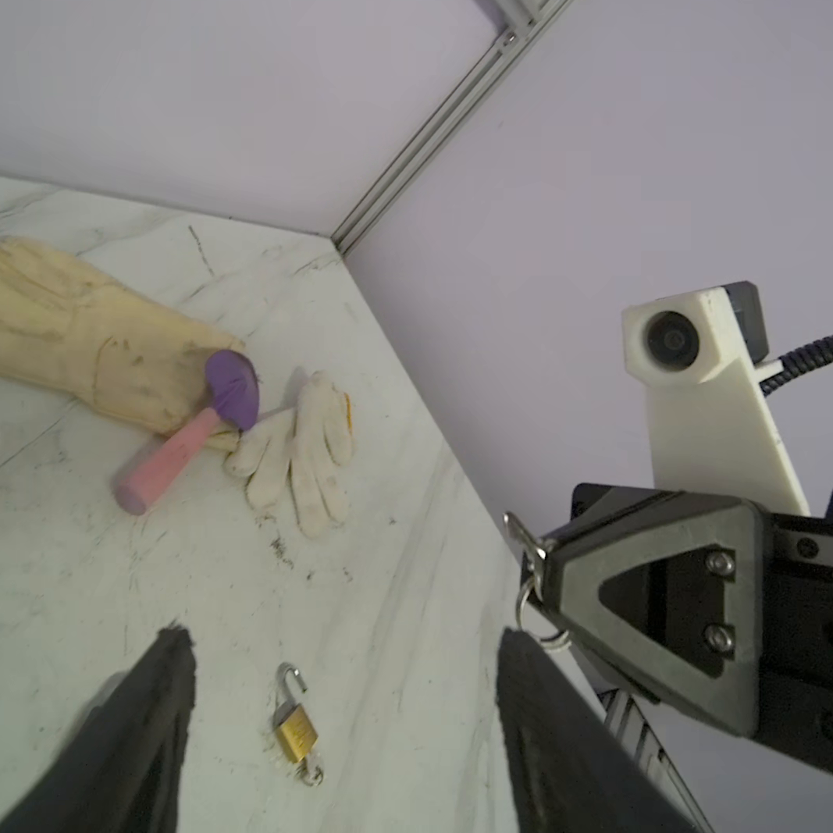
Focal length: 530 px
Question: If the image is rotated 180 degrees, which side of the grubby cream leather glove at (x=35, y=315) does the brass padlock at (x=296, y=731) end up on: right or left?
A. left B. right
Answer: A

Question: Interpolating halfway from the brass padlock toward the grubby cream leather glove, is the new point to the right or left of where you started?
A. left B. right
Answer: A

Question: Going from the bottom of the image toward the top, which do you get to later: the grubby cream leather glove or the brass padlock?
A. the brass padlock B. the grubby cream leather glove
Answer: B

